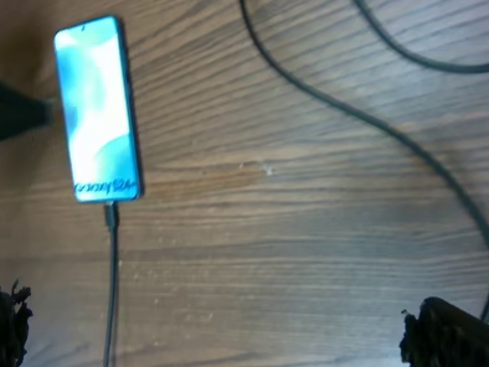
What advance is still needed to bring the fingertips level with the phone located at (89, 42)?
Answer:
28.7 cm
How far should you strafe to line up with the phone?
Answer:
left 11.9 cm
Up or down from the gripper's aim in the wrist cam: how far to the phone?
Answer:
up 2.7 cm
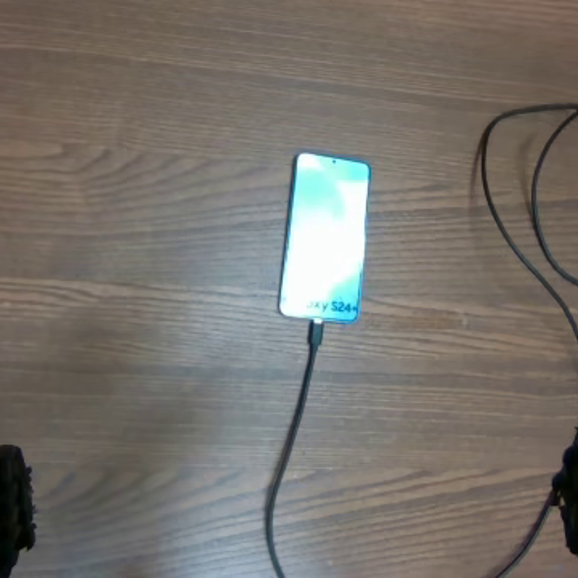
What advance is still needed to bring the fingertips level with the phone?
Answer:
38.8 cm
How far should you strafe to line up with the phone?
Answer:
right 4.0 cm
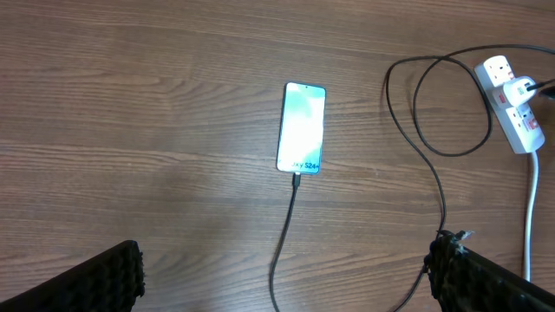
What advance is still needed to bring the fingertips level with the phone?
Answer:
38.6 cm
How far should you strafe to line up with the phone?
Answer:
right 4.0 cm
